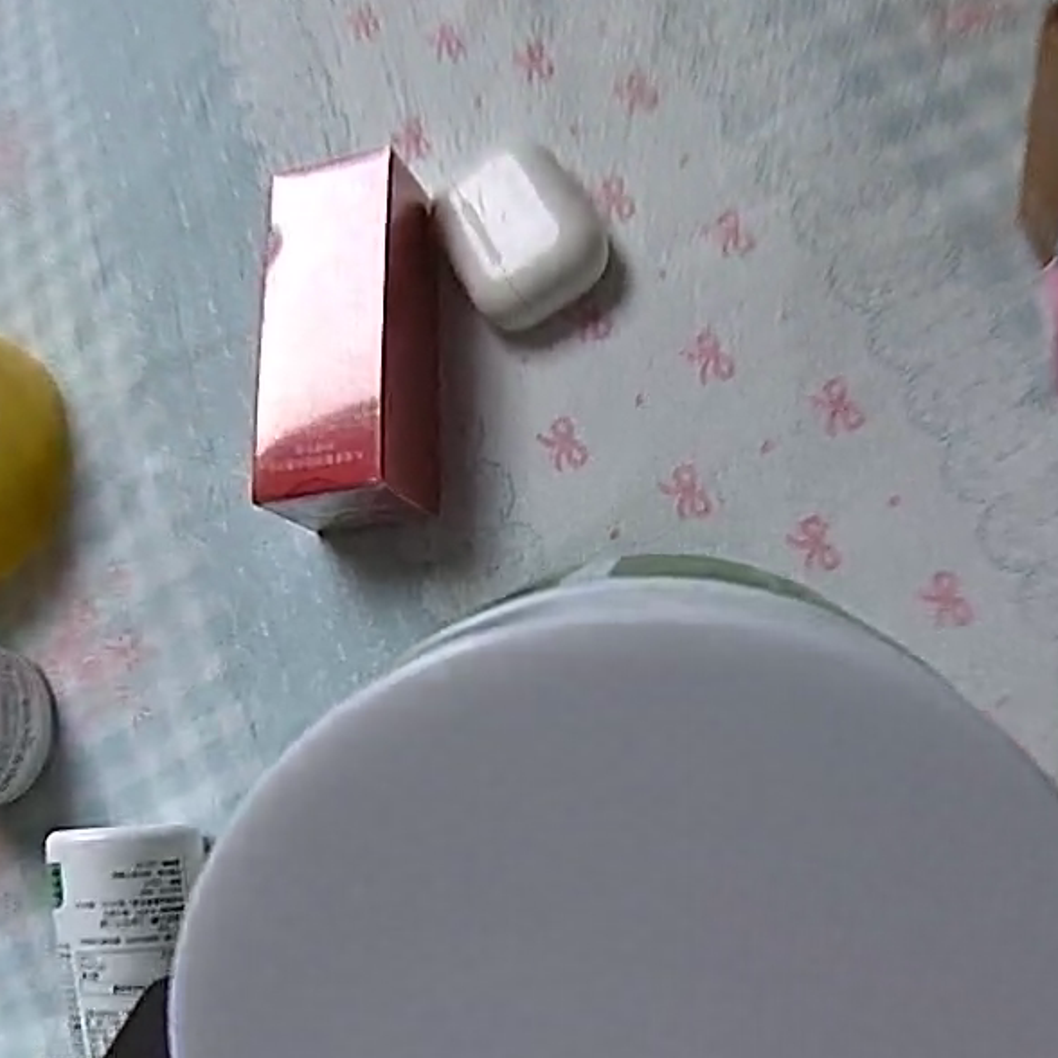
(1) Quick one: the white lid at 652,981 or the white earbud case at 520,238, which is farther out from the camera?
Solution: The white earbud case.
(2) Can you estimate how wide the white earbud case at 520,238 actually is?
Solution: About 46 mm.
